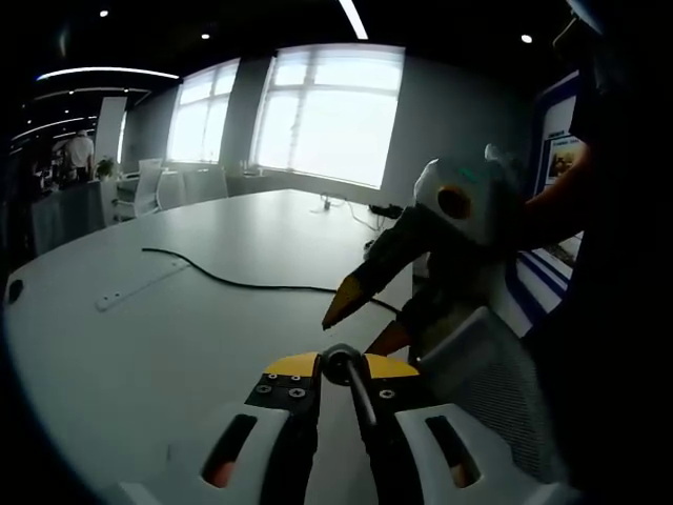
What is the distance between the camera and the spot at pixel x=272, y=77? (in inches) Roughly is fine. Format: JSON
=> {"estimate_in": 94}
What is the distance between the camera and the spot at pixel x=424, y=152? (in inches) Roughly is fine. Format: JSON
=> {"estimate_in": 77}
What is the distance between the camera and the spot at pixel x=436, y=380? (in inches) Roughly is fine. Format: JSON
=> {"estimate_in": 12}
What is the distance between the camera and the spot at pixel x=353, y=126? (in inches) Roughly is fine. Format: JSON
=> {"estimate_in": 88}
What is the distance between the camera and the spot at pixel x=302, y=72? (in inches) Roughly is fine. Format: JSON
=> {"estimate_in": 88}
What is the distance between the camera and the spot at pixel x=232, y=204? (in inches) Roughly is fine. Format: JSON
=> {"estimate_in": 47}
